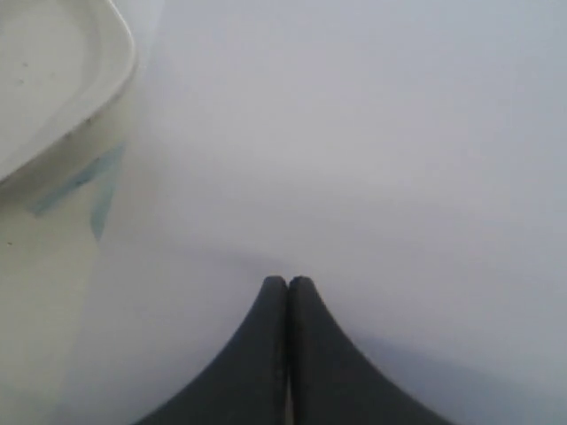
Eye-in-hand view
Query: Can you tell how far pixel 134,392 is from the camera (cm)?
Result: 11.6 centimeters
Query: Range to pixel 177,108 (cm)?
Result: 17.2 centimeters
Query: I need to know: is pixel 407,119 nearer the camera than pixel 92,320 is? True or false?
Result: false
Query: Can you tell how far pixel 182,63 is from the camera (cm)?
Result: 18.7 centimeters
